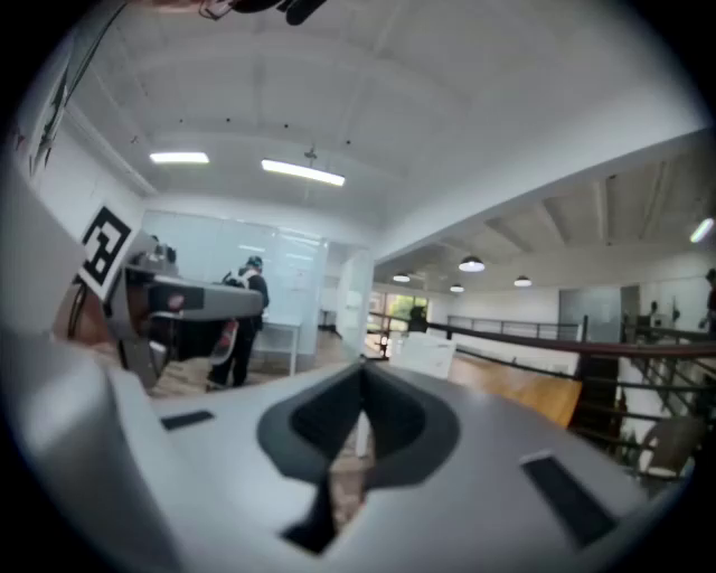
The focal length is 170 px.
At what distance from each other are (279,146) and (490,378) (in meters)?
4.045

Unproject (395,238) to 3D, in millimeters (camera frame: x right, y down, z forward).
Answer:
(600, -786, 3078)

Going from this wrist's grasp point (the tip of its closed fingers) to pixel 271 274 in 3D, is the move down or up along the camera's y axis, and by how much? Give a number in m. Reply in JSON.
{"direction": "up", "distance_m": 0.163}

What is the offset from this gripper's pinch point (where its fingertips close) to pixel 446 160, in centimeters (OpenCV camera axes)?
(116.6, -172.5, 179.1)

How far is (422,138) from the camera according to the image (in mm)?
2180

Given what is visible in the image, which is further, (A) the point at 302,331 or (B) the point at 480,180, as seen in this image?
(A) the point at 302,331

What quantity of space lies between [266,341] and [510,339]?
3.555 meters

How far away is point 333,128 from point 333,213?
5.522 feet

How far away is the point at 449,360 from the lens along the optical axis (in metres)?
0.833

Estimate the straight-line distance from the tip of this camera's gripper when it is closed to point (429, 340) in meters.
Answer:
1.101

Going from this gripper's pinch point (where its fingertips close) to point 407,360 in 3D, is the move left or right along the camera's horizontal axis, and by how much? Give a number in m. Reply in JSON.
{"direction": "right", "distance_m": 0.263}

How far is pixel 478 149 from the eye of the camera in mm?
1402

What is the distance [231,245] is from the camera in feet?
8.936

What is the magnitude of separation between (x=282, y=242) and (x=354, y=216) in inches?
64.97

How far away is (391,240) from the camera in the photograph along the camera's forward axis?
322.7 cm

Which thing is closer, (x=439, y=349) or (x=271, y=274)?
(x=439, y=349)

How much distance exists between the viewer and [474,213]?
4.862ft

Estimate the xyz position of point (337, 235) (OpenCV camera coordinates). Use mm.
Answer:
(-558, -954, 3454)

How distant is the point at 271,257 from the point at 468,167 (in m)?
3.449

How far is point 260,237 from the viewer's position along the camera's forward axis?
293.0 cm

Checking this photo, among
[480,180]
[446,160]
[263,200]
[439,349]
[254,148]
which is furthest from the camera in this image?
[263,200]

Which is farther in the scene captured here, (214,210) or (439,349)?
(214,210)

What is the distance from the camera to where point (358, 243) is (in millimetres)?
3600

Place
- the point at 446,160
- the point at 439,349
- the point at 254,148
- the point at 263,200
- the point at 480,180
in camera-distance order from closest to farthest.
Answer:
the point at 439,349, the point at 480,180, the point at 446,160, the point at 254,148, the point at 263,200

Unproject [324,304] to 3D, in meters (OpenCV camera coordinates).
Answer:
(-1.468, 0.928, 6.219)

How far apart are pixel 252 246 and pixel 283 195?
1.284 metres

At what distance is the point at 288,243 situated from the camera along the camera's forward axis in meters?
3.111
